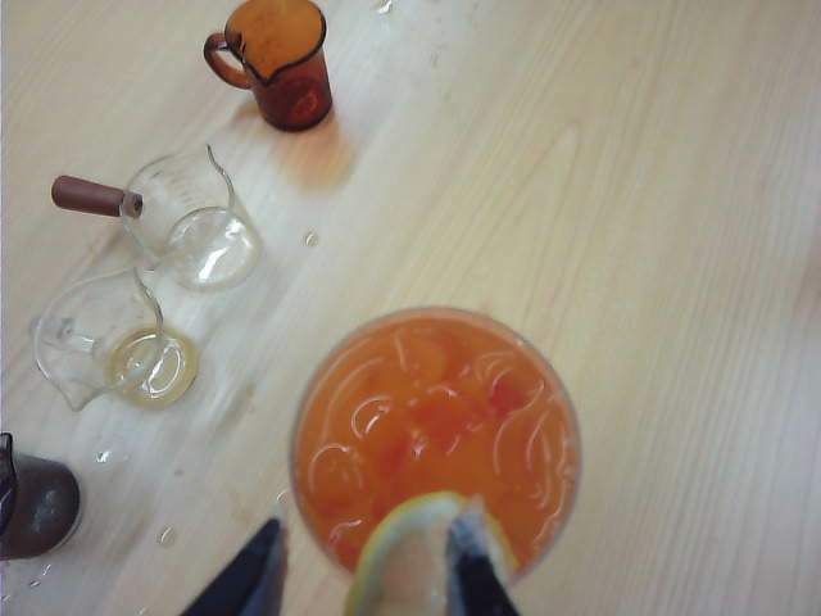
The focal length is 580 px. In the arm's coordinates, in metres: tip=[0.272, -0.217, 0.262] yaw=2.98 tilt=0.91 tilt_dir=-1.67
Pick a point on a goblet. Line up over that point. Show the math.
Goblet: pixel (438, 422)
Going straight down, the gripper lands at: (373, 544)
Gap right in the picture ≈ 0.009 m
Gap up in the picture ≈ 0.030 m
Picture right, in the arm's axes = (cos(yaw), sin(yaw)) = (cos(2.98), sin(2.98)) = (-0.987, 0.161)
Picture up, in the arm's axes = (-sin(yaw), cos(yaw)) = (-0.161, -0.987)
Move = gap right × picture right + gap up × picture up = 0.009 × (-0.987, 0.161) + 0.030 × (-0.161, -0.987) = (-0.014, -0.028) m
New position = tip + move = (0.272, -0.217) + (-0.014, -0.028) = (0.258, -0.245) m
Distance to move = √((-0.014)² + (-0.028)²) = 0.031 m
Lined up before moving (within 0.02 m)? 0.031 ≥ 0.02, so no
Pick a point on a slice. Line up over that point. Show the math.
Slice: pixel (391, 565)
Going straight down, the gripper lands at: (373, 544)
Gap right in the picture ≈ 0.004 m
Gap up in the picture ≈ -0.003 m
Picture right, in the arm's axes = (cos(yaw), sin(yaw)) = (cos(2.98), sin(2.98)) = (-0.987, 0.161)
Picture up, in the arm's axes = (-sin(yaw), cos(yaw)) = (-0.161, -0.987)
Move = gap right × picture right + gap up × picture up = 0.004 × (-0.987, 0.161) + (-0.003) × (-0.161, -0.987) = (-0.003, 0.004) m
New position = tip + move = (0.272, -0.217) + (-0.003, 0.004) = (0.269, -0.213) m
Distance to move = √((-0.003)² + 0.004²) = 0.005 m
Lined up before moving (within 0.02 m)? 0.005 < 0.02, so yes
